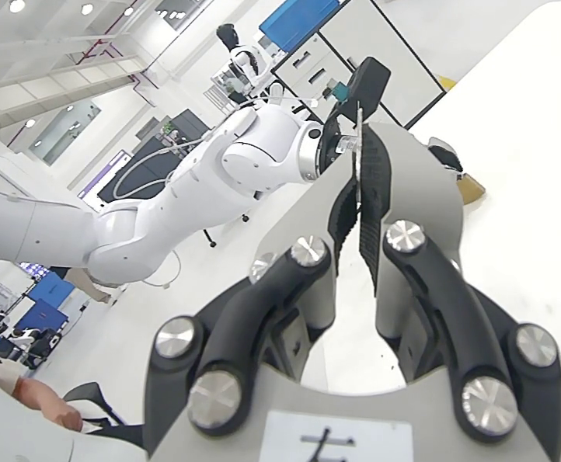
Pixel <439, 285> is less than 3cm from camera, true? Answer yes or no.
no

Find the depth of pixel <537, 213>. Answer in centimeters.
33.0cm

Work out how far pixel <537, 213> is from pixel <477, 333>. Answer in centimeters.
33.2cm

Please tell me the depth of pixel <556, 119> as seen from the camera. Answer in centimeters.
37.1cm

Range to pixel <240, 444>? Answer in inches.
2.9in

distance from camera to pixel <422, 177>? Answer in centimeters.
10.1cm

